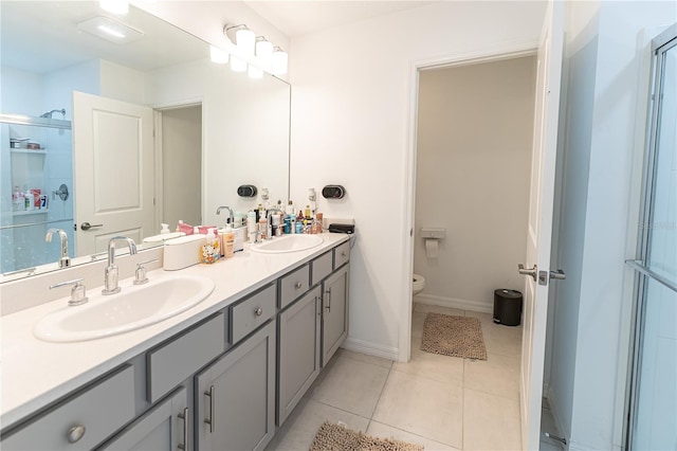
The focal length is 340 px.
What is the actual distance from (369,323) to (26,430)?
6.60ft

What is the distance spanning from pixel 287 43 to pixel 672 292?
2.59m

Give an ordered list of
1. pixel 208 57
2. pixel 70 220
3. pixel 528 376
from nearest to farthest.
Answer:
pixel 70 220
pixel 528 376
pixel 208 57

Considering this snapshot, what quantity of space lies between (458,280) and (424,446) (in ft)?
6.39

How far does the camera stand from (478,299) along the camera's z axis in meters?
3.24

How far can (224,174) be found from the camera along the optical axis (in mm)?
2074

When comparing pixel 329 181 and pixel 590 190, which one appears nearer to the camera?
pixel 590 190

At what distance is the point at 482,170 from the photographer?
3115 millimetres

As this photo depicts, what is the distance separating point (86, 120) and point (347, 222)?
5.23 ft

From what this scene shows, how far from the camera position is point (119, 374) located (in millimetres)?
799

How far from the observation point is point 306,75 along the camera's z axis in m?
2.49

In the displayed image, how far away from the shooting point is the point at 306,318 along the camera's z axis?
1766mm

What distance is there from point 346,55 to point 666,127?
5.89 feet

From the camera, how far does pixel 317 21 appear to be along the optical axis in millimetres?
2291

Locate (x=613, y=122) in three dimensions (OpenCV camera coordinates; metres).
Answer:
(1.11, -0.42, 1.36)

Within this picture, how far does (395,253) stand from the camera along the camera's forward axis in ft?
7.63

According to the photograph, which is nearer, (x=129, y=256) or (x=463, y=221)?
(x=129, y=256)

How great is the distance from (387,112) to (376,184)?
48cm

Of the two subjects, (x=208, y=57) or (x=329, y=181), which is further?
(x=329, y=181)

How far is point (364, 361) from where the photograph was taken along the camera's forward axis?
2350 millimetres

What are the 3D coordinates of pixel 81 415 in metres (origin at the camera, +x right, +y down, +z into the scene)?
(-0.55, 0.41, 0.73)

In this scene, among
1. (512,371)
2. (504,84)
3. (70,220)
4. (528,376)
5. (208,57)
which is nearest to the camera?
(70,220)

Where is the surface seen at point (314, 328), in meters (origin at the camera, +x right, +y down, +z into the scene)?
(-0.13, 0.58, 1.87)
